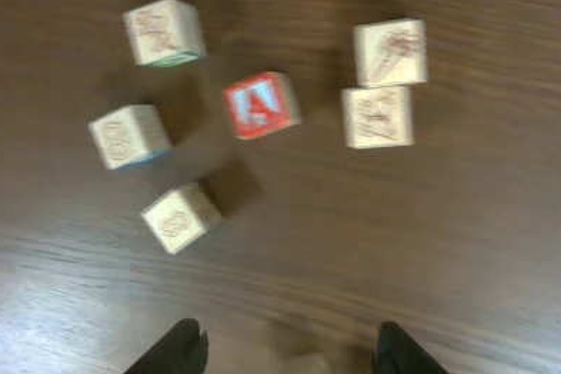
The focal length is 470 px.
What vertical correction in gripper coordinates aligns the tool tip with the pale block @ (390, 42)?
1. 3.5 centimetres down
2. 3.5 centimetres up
2
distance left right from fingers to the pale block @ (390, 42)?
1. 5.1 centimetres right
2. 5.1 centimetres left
1
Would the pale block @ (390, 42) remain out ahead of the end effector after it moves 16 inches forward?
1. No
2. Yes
1
